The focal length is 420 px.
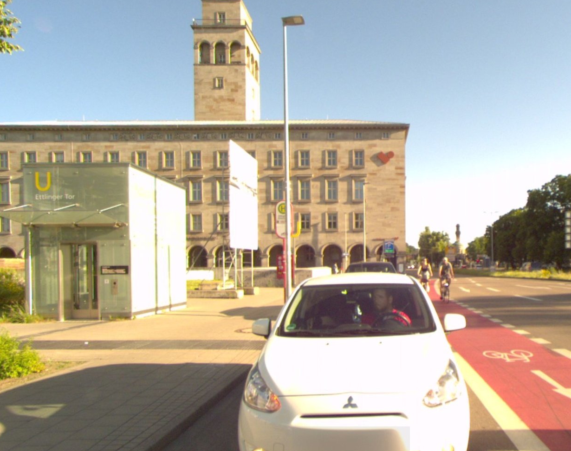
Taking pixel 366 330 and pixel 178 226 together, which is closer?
pixel 366 330

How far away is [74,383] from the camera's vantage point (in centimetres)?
658

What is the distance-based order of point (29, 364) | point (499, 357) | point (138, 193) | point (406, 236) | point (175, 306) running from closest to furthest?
point (499, 357) → point (29, 364) → point (138, 193) → point (175, 306) → point (406, 236)

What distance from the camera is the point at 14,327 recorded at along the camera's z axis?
12.8 metres

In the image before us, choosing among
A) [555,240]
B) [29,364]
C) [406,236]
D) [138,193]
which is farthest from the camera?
[555,240]

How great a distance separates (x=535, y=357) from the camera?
6.28m

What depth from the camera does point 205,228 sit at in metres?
60.0

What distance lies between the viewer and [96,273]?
41.7 ft

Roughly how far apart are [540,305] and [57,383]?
14062mm

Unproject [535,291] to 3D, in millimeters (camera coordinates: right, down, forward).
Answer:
(12827, 3287, 19167)

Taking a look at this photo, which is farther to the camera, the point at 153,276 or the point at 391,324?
the point at 153,276

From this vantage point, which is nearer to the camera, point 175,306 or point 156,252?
point 156,252

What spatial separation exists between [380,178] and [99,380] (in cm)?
5183

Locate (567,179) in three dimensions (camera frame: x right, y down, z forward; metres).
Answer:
(49.99, -8.65, 66.53)

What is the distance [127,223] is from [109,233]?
518mm

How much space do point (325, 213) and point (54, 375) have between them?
50.5 metres

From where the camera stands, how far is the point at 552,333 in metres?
8.16

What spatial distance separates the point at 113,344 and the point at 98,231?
4.25m

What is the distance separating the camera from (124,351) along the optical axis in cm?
865

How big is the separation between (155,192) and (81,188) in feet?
5.96

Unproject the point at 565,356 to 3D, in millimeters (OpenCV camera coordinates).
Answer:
(4793, 2216, 6192)

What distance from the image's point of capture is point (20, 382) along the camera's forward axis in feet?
21.2

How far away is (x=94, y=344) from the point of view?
376 inches
